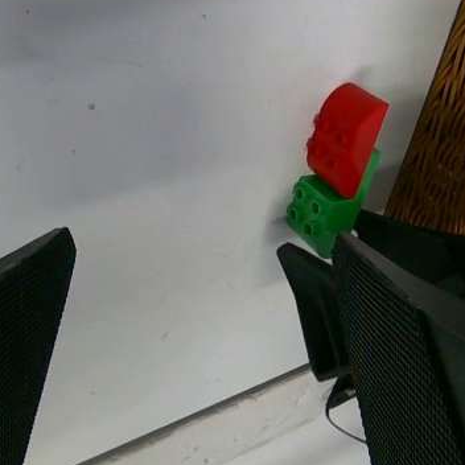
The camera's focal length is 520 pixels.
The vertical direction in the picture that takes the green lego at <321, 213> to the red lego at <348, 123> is up.
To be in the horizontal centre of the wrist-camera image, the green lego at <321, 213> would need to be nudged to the left.
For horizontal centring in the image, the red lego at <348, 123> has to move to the left.
